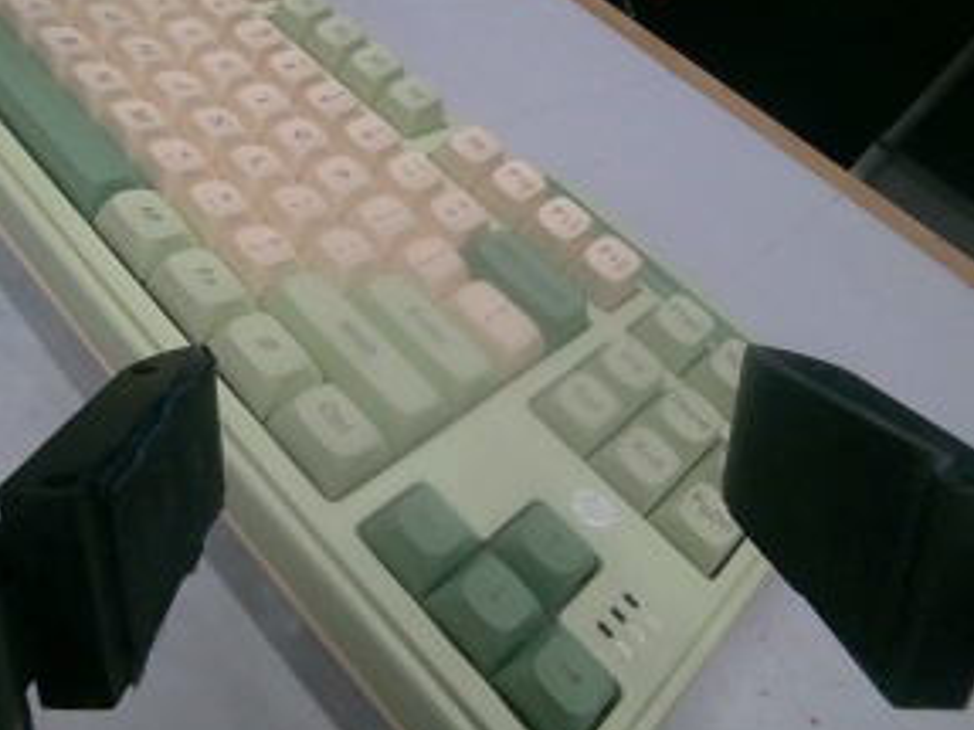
Q: If the image were flipped only top to bottom, which side of the Ctrl key @ <334, 446> would the green space bar be on, left or right?
A) right
B) left
A: B
Q: Is the left half of the image free of the green space bar?
A) yes
B) no
A: B
Q: Scanning this image left to right, as in English, would you reach the Ctrl key @ <334, 446> after or before the centre?
A) before
B) after
A: A
